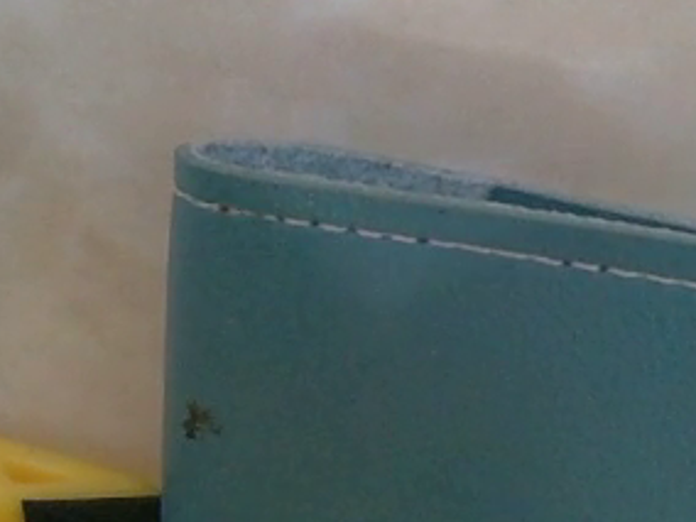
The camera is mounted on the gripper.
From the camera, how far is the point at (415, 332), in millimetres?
83 millimetres, roughly.
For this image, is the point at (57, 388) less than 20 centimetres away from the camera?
yes
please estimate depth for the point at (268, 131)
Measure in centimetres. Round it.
10 centimetres from the camera.
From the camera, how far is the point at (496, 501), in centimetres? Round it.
8 centimetres or so.
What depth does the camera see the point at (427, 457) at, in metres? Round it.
About 0.09 metres from the camera.
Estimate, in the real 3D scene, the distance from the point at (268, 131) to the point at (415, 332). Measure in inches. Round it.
Looks like 1 inch.
